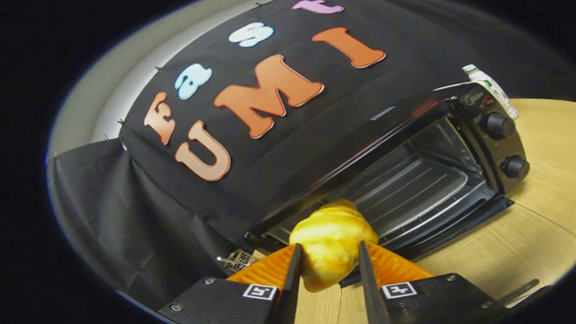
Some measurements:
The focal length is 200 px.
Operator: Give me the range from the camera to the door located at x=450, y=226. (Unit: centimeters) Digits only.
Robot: 14.4
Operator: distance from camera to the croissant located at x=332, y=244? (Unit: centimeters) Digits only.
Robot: 12.8
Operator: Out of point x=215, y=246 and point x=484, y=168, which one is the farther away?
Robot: point x=215, y=246
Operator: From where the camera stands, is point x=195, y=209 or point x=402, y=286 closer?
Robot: point x=402, y=286
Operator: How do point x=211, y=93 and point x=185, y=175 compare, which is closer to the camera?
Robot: point x=211, y=93
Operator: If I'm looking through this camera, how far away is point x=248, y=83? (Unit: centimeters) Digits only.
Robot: 78.0
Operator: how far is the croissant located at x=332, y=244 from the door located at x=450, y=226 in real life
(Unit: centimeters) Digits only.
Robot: 14.3
